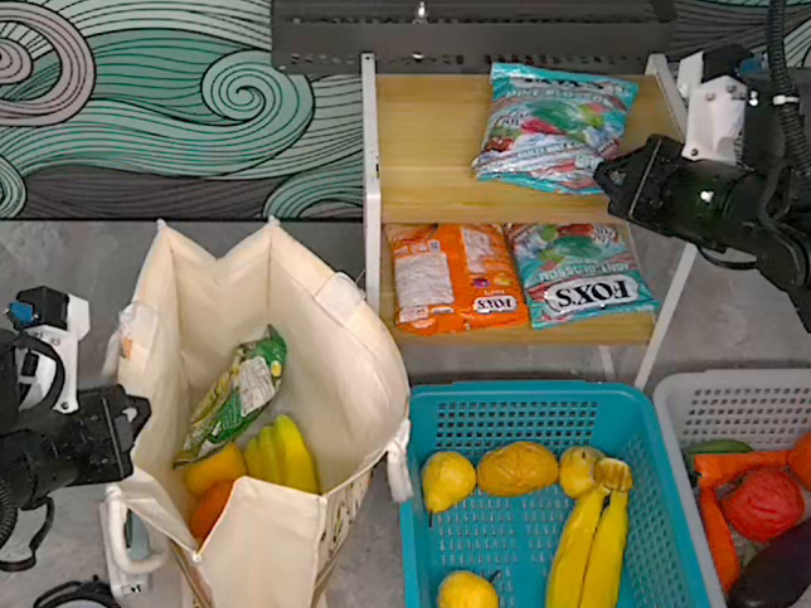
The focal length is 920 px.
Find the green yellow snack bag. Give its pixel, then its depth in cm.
(247, 384), 93.8 cm
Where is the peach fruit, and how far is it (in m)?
(227, 465), 0.937 m
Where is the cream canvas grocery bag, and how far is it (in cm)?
(265, 393), 95.3 cm
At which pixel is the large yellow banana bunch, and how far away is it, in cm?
(281, 453), 92.5 cm
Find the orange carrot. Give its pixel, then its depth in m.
(709, 466), 0.936 m
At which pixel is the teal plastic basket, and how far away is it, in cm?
(559, 599), 86.5 cm
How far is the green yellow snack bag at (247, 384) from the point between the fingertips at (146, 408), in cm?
19.3
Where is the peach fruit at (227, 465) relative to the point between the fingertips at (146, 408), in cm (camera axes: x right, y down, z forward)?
4.6, 7.9, 18.0
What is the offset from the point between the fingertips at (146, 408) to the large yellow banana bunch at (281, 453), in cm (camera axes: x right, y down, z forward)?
10.2, 6.6, 16.8
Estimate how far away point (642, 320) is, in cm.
93.0
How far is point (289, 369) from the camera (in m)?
0.971
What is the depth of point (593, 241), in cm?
95.7
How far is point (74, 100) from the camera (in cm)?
113.8
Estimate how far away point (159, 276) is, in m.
0.812
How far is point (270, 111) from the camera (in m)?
1.149
